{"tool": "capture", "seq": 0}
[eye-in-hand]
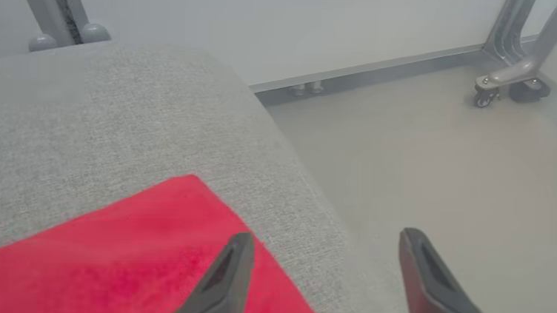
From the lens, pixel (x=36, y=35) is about 0.582 meters away.
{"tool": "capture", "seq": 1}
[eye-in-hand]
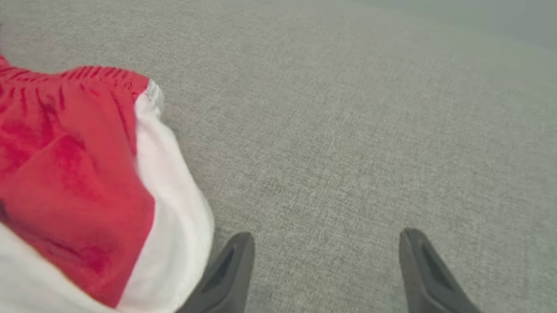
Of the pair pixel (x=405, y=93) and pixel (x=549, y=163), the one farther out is pixel (x=405, y=93).
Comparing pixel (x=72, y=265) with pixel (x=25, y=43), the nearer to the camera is pixel (x=72, y=265).
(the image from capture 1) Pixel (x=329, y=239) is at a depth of 0.134 meters.
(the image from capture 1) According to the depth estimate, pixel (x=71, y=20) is 0.265 meters from the camera.
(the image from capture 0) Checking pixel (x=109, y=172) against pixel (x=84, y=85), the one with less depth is pixel (x=109, y=172).
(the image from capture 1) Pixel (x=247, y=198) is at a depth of 0.149 meters.
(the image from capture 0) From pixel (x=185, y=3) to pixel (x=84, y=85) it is 0.390 meters.
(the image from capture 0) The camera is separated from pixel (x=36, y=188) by 0.221 meters.
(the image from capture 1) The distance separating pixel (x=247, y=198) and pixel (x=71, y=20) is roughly 0.204 meters.
